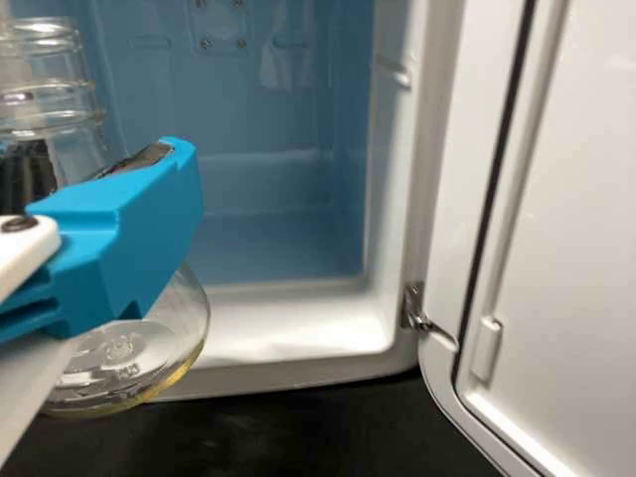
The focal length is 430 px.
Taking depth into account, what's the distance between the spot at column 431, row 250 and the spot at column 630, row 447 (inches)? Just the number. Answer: 4.5
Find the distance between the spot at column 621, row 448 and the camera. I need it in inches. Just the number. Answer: 6.7
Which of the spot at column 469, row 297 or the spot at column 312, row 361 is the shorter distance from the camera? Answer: spot at column 469, row 297
